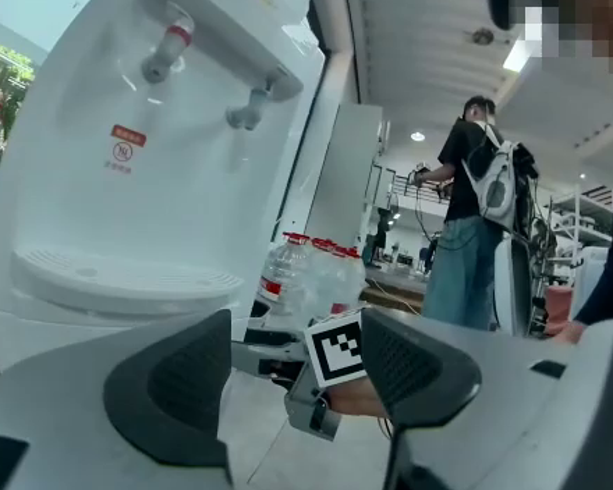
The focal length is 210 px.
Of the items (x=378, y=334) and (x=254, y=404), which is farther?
(x=254, y=404)

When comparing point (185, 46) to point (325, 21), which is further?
point (325, 21)

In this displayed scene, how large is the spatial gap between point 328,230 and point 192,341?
1703 millimetres

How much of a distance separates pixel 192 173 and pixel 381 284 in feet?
8.114

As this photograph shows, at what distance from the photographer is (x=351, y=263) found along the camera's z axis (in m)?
1.092

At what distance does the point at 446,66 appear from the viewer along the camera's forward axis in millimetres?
1711

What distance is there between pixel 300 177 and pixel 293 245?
2.914 ft

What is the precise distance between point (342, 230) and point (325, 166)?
590 mm

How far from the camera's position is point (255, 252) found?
27.5cm

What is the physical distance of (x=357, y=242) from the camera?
1.716m

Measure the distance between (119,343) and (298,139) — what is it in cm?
30.1

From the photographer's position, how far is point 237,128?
0.765 feet

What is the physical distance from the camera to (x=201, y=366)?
0.236 ft

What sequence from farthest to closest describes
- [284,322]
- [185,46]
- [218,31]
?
[284,322], [218,31], [185,46]

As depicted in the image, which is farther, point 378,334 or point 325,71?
point 325,71

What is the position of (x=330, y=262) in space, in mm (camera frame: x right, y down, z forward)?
(125, 90, 1080)

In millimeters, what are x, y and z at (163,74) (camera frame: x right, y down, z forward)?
(-148, -171, 146)

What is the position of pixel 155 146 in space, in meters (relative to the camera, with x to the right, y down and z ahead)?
(-0.154, -0.096, 0.169)

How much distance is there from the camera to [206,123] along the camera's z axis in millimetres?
203

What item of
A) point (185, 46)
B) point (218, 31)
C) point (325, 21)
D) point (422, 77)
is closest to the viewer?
point (185, 46)

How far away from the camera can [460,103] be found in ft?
7.305

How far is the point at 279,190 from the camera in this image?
279 millimetres

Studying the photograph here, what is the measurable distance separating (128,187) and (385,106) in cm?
364.8
